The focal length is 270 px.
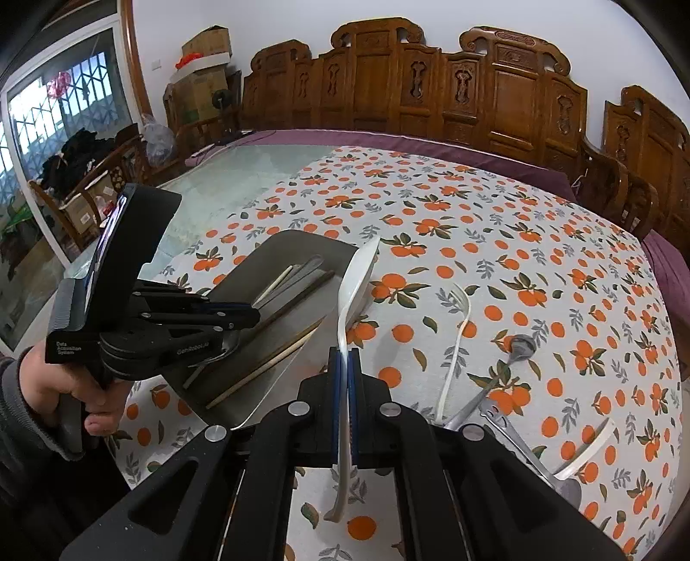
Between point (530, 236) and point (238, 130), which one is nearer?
point (530, 236)

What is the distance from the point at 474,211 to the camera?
39.6 centimetres

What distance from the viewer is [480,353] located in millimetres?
226

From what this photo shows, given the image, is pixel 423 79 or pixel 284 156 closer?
pixel 284 156

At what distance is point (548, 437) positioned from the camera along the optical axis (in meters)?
0.155

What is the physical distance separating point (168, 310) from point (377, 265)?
235 mm

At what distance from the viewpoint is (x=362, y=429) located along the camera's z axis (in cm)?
7.4

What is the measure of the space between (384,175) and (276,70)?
1.521 meters

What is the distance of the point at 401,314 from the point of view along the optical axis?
0.268m

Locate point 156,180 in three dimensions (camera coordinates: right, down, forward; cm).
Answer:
(-123.4, -72.9, 132.1)

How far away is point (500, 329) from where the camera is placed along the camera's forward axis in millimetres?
241

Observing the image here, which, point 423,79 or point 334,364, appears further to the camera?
point 423,79

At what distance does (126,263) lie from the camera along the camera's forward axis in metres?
0.102

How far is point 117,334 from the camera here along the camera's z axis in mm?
102

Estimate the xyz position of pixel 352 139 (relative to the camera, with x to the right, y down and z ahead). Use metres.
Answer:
(0.045, -0.702, 1.090)

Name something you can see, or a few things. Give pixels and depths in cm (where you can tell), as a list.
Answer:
- white plastic fork [455, 341]: 23.9 cm
- metal spoon [514, 356]: 21.7 cm
- white spoon [358, 276]: 14.8 cm
- tray [259, 406]
- white utensil [587, 449]

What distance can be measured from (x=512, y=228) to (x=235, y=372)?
1.430 ft

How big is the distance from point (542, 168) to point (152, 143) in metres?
2.293
